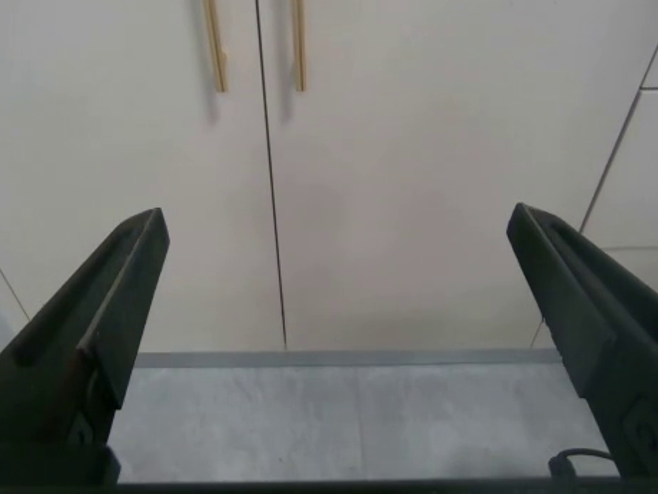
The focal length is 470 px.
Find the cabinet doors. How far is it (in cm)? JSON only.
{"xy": [424, 165], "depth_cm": 53.2}
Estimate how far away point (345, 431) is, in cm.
74.6
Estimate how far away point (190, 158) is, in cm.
52.0
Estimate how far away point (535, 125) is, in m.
0.502
